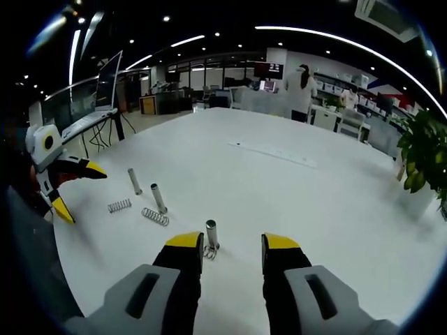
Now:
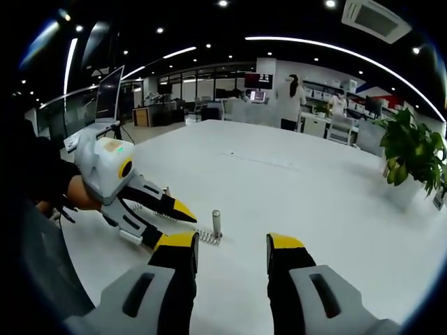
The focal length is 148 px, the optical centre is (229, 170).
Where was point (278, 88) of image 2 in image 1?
[288, 78]
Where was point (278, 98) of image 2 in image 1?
[288, 88]
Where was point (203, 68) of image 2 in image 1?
[212, 56]
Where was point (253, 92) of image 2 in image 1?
[263, 81]
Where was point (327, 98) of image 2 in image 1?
[338, 91]
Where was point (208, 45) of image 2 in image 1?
[217, 34]
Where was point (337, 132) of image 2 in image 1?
[348, 127]
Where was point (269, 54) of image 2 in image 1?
[280, 44]
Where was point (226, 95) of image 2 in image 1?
[235, 84]
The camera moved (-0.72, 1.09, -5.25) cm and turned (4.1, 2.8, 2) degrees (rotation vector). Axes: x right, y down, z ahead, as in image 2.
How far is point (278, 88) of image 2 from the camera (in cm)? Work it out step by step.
In image 1: (288, 78)
Lens distortion: too large to triangulate
Depth: about 211.3 cm
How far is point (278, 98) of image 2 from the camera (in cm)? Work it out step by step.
In image 1: (288, 88)
Lens distortion: too large to triangulate
Depth: about 217.6 cm
